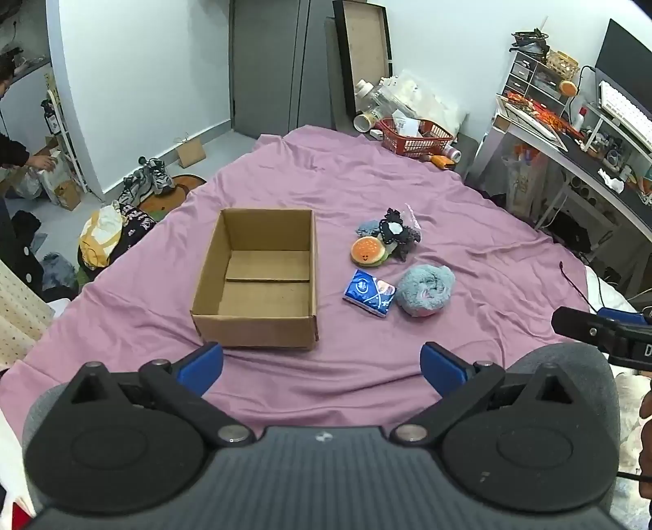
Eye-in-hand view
The distance from the camera to the pale blue fluffy toy is 43.1 centimetres.
Measured from the camera, the blue tissue pack is 45.8 centimetres away.
Measured across, the blue tissue pack comes to 7.0 centimetres.
Between the cardboard box at <256, 289> and the purple bedsheet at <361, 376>, the one more in the foreground is the purple bedsheet.
